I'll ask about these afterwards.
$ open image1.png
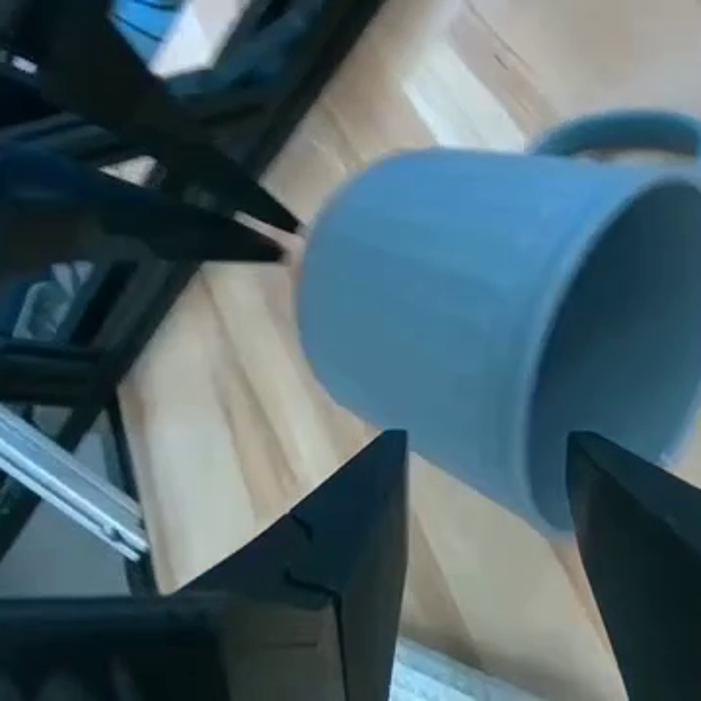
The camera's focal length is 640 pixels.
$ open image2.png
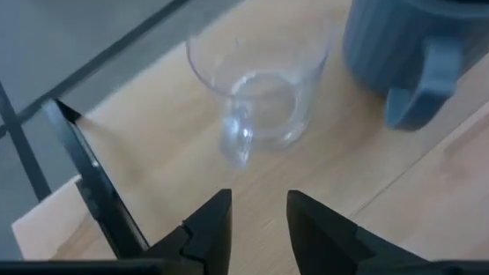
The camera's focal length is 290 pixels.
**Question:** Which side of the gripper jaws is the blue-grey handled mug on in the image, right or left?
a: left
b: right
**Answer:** b

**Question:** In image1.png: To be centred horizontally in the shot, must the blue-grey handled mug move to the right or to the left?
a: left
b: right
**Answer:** a

